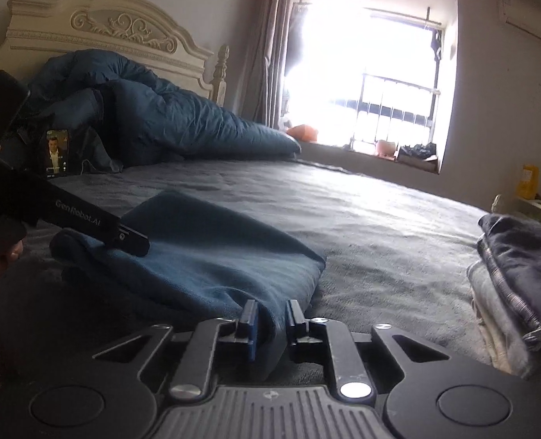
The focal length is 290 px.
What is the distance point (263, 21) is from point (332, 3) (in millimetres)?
898

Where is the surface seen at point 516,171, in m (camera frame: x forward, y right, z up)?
(1.660, 1.932, 0.422)

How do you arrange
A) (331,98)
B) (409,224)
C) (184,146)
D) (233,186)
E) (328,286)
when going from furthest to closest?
(331,98) > (184,146) > (233,186) > (409,224) > (328,286)

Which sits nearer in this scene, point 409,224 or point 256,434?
point 256,434

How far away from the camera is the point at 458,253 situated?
0.51 metres

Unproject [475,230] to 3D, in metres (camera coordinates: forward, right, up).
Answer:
(0.755, 0.647, -0.022)

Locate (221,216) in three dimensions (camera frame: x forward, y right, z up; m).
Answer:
(0.277, -0.047, 0.003)

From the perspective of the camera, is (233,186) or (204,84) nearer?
(233,186)

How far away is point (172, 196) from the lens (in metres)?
0.29

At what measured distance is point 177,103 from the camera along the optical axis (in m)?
1.01

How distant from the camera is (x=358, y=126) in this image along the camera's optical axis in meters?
2.83

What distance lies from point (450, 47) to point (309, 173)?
2.08 meters

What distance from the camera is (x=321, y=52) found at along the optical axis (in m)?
2.50

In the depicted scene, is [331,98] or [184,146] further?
[331,98]

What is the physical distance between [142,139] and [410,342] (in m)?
0.95

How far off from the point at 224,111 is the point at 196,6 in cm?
98.7

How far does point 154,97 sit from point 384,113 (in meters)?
2.48

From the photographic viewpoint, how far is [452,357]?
0.06m

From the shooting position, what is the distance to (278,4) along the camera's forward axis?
6.747 ft

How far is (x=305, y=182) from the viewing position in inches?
38.55

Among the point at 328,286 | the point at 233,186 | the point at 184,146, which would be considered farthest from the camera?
the point at 184,146

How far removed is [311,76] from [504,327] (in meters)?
2.84

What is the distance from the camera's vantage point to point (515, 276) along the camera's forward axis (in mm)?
173
